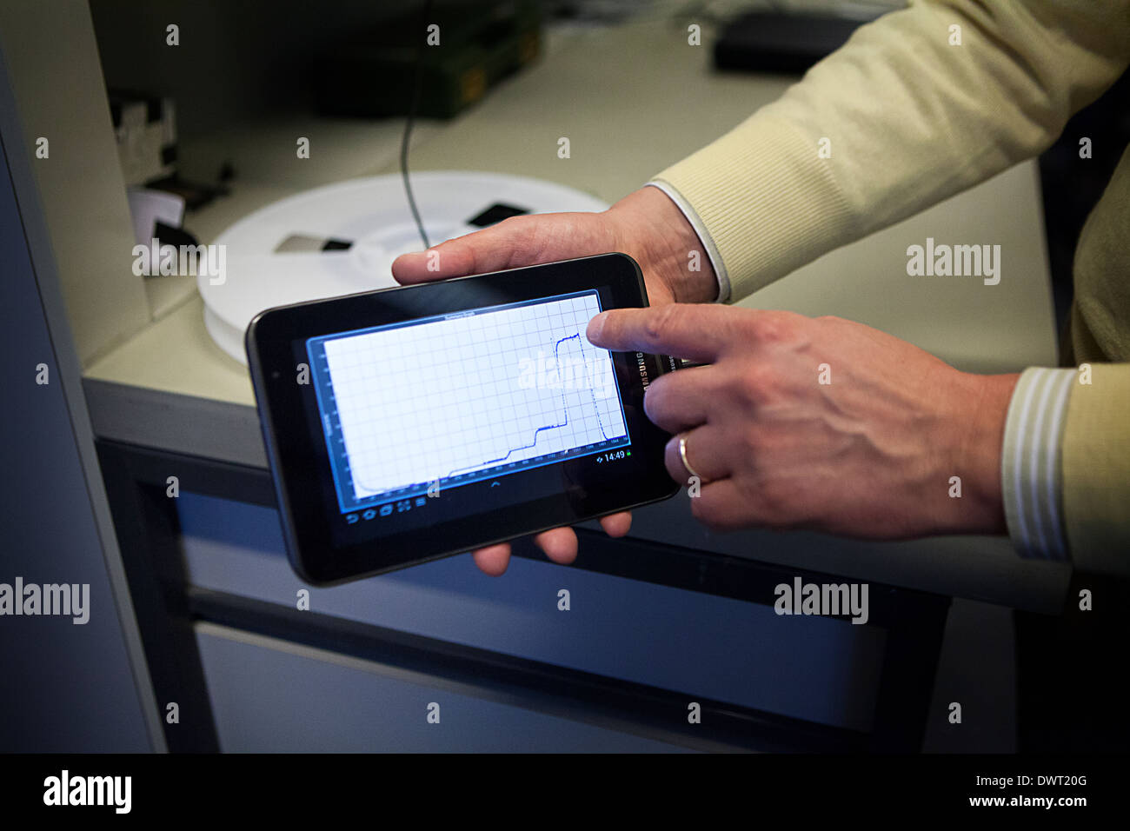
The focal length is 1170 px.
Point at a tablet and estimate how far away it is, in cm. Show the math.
Position in the image: (452, 416)
Edges: (269, 454), (673, 368)
Span in pixels = √((673 - 269)² + (454 - 368)²) = 413 px
Real span ≈ 18.8 cm
Depth = focal length × real span / span in pixels = 1170 × 18.8 / 413 = 53.3 cm
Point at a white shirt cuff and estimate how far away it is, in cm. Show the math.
Position in the image: (1035, 462)
Edges: (1033, 555), (1040, 368)
Span in pixels = √((1040 - 1033)² + (555 - 368)²) = 187 px
Real span ≈ 7.6 cm
Depth = focal length × real span / span in pixels = 1170 × 7.6 / 187 = 47.6 cm
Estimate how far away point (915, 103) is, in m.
0.644
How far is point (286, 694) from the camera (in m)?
0.745
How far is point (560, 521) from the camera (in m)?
0.547
